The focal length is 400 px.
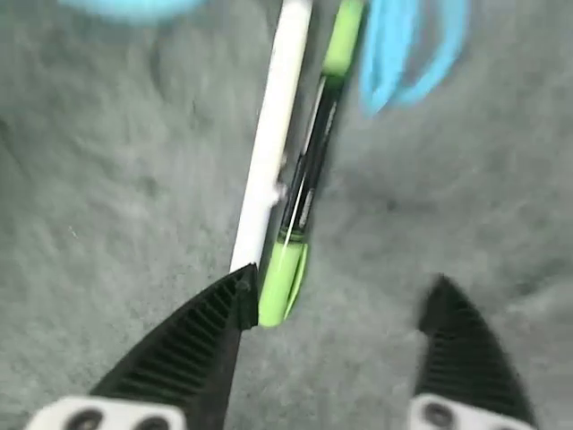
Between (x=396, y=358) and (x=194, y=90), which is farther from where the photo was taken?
(x=396, y=358)

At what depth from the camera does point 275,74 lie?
16.3 centimetres

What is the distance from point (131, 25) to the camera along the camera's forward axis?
165 millimetres

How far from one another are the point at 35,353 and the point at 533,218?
0.243 metres

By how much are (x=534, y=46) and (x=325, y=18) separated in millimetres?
90

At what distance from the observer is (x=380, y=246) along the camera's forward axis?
0.614 feet

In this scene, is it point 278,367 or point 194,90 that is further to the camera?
point 278,367

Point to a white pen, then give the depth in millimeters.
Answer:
[271, 151], 168 millimeters

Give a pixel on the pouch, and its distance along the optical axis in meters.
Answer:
(407, 45), 0.168 meters

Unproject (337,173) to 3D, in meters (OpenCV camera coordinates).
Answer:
(0.019, -0.019, 0.179)

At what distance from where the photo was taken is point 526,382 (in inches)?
8.03

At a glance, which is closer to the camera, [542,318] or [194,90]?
[194,90]

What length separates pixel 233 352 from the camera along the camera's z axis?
10.4cm

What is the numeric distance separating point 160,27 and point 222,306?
121 mm

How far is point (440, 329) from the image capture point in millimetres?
101

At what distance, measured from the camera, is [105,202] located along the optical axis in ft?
0.587

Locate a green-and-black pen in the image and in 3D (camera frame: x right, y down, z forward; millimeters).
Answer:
(306, 202), at (5, -6, 177)

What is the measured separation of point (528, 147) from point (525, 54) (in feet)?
0.130

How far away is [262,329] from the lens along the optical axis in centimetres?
19.3

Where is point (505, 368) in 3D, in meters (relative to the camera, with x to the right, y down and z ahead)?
(0.045, 0.033, 0.087)
